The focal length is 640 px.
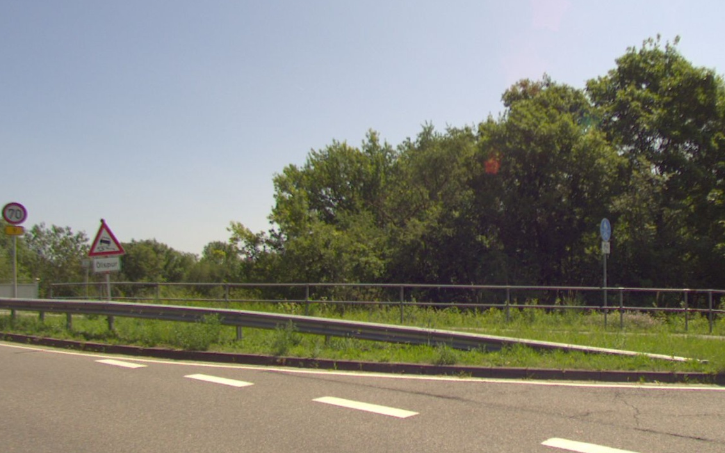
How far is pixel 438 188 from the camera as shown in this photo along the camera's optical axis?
32.3 metres

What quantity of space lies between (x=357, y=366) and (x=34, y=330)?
10103 mm

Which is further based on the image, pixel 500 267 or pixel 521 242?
pixel 521 242

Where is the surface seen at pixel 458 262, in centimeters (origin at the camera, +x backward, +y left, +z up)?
(-2538, -388, -139)

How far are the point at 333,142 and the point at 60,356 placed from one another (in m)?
25.5

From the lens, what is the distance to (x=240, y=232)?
123 ft

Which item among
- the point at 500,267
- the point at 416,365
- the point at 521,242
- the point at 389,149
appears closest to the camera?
the point at 416,365

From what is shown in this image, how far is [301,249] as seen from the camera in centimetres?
2787

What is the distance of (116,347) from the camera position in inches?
518

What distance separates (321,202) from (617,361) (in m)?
27.7

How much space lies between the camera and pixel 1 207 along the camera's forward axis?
1815cm

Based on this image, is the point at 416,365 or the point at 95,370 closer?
the point at 416,365

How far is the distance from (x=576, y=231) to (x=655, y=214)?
3.16 m

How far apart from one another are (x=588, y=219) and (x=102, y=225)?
17.9 m

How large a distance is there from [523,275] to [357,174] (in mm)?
15097

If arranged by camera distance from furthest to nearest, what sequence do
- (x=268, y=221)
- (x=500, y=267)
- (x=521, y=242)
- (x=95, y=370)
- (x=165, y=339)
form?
(x=268, y=221)
(x=521, y=242)
(x=500, y=267)
(x=165, y=339)
(x=95, y=370)

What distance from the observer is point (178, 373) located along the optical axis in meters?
9.99

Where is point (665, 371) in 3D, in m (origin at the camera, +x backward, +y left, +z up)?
(-8.16, -4.11, -1.91)

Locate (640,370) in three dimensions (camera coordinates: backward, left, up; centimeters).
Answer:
(-836, -384, -193)

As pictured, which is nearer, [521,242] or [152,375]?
[152,375]

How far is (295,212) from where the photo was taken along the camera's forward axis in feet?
95.8

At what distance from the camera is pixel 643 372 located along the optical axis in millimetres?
8191

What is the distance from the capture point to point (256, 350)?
11152 millimetres
